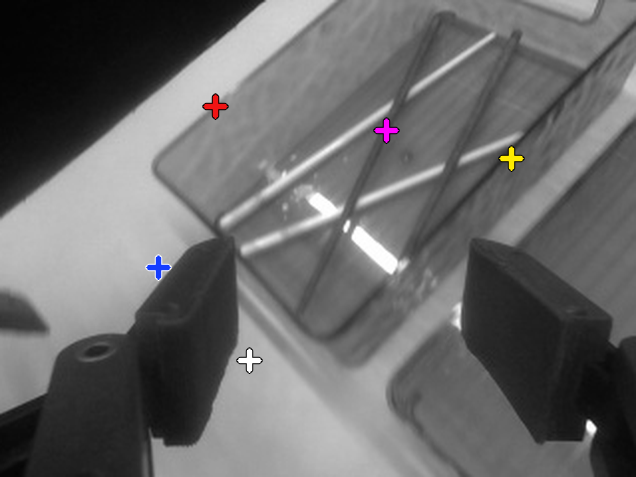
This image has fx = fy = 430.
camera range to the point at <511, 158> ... 20.0 cm
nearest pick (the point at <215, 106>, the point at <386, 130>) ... The point at <215, 106>
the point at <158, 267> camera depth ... 31.1 cm
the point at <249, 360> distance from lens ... 26.4 cm
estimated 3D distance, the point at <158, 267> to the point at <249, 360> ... 10.2 cm
